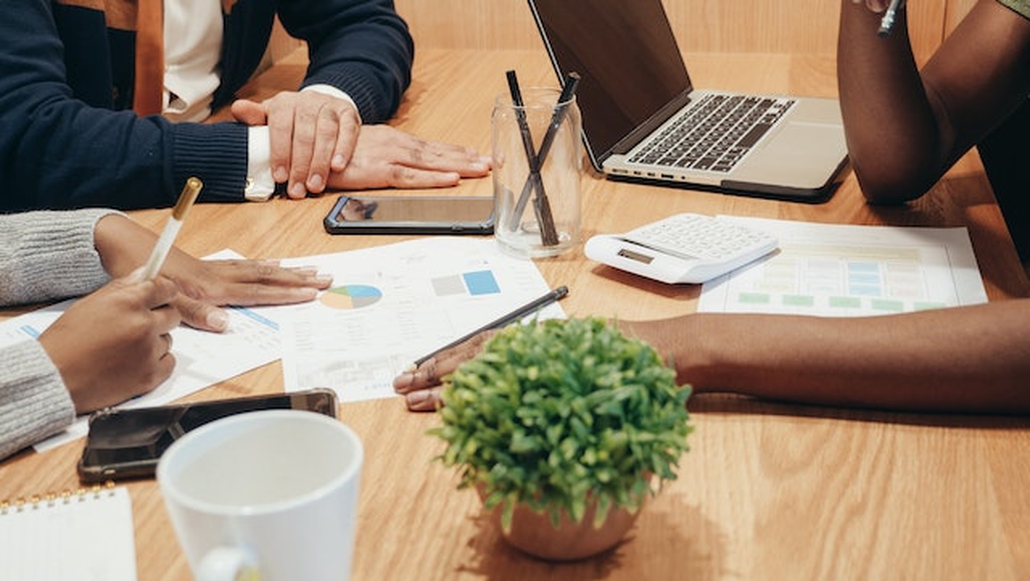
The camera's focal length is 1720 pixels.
In real life, the calculator at (683, 248) is about 0.16 m long.
The distance separating the laptop keyboard at (715, 132) and the pencil at (544, 144) is roughly 0.31 m.
Comparing the laptop keyboard with the calculator at (683, 248), the nearer to the camera is the calculator.
